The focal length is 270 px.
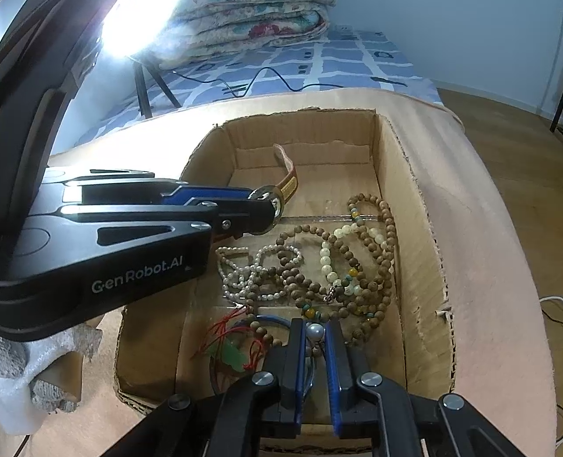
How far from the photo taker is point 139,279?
2.76 inches

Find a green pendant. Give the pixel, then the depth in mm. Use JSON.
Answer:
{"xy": [232, 351], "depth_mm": 163}

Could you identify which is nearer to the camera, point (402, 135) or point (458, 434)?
point (458, 434)

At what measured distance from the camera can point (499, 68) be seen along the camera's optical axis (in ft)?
3.230

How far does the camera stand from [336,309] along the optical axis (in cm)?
17.2

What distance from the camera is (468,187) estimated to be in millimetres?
245

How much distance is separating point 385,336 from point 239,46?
108.8cm

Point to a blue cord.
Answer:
(271, 319)

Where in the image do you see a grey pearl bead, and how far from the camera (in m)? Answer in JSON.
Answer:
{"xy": [314, 330], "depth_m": 0.115}

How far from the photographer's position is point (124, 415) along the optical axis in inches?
5.76

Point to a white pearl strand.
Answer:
(243, 276)

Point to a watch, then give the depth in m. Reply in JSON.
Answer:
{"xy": [265, 196], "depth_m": 0.159}

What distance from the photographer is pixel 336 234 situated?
0.213 metres

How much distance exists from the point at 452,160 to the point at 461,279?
173mm

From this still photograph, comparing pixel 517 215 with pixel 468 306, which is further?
pixel 517 215

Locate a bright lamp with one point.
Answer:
[146,5]

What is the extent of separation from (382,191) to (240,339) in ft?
0.569

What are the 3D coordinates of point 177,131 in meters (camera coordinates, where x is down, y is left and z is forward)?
(-0.168, 0.179, 0.417)

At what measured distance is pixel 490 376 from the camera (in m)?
0.125

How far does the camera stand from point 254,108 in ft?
1.351

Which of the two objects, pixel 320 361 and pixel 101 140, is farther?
pixel 101 140

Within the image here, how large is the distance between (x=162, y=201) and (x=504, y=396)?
0.253 metres

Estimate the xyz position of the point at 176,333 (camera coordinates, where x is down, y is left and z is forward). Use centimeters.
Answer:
(7.2, 7.7, 17.2)
